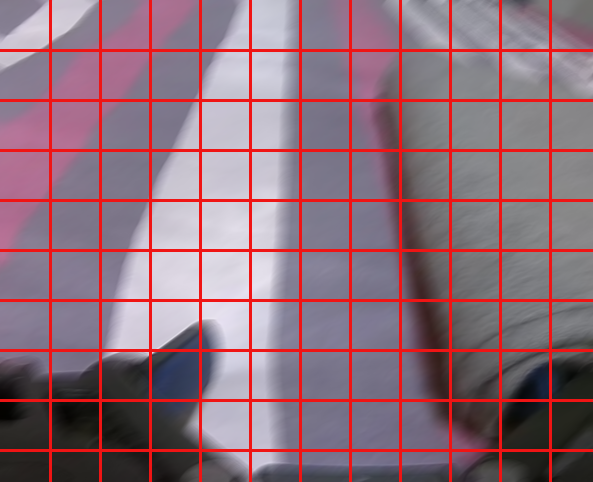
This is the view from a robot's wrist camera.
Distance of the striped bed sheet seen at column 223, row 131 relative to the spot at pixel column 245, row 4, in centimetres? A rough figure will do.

About 28cm.

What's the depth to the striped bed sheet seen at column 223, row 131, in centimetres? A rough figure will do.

About 25cm.

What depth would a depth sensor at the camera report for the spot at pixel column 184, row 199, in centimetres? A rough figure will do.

About 20cm.

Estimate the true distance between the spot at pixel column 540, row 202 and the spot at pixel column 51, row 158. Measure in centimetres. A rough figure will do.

About 21cm.

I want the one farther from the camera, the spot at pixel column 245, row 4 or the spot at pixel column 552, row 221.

The spot at pixel column 245, row 4.

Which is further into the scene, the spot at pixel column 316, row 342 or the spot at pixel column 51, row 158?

The spot at pixel column 51, row 158.

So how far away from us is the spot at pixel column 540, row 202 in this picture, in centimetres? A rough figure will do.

About 15cm.

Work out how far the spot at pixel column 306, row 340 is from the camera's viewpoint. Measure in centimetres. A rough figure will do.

About 15cm.

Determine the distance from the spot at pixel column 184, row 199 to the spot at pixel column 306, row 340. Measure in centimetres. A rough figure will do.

About 8cm.

